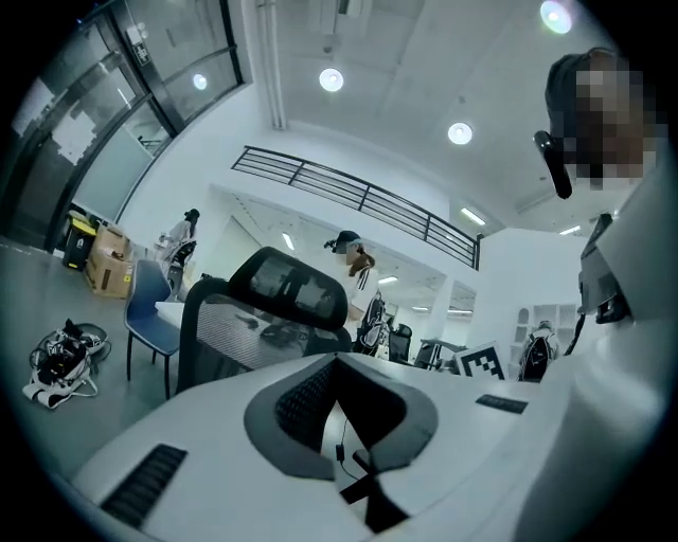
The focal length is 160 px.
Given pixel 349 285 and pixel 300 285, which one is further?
pixel 349 285

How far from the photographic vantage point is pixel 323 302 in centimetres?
50.3

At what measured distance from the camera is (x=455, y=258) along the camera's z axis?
9.842ft

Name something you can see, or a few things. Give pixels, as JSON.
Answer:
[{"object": "blue chair", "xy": [148, 311]}]

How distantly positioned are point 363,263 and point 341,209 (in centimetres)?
206.5

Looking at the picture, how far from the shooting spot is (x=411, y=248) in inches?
113.40

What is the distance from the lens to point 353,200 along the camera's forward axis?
3.020m

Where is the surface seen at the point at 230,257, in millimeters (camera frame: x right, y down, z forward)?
(-3423, -431, 4508)

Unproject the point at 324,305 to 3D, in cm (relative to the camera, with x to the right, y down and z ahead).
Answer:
(-4.5, 10.9, 50.3)

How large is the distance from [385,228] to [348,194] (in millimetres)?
1040

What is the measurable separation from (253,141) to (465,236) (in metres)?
5.802

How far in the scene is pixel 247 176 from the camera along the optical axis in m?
2.741

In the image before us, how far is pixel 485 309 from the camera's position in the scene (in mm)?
2524

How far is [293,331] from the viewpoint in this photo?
0.475 metres

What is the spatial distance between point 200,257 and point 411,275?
17.932 ft

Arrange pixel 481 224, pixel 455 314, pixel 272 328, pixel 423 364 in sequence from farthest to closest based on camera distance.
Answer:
pixel 455 314 → pixel 481 224 → pixel 423 364 → pixel 272 328

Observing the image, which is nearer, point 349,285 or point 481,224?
point 349,285

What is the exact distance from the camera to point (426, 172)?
3469 millimetres
